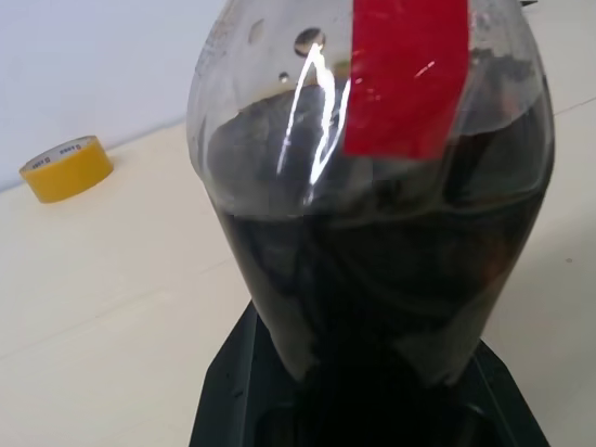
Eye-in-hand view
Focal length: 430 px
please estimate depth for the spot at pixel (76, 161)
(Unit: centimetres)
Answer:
47.0 cm.
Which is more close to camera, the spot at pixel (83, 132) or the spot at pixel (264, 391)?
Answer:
The spot at pixel (264, 391).
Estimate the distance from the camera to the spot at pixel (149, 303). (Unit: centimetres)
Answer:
26.3 cm.
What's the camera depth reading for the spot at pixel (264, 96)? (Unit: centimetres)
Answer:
6.7 cm.
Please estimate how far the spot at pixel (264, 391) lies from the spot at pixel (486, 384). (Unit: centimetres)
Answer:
3.4 cm.
